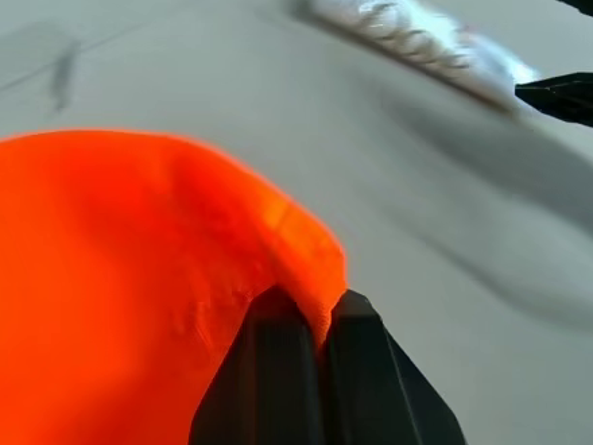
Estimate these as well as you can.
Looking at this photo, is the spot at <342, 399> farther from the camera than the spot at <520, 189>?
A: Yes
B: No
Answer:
B
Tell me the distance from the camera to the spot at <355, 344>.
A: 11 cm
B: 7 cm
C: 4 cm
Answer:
B
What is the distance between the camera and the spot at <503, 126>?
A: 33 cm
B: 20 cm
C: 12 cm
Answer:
A
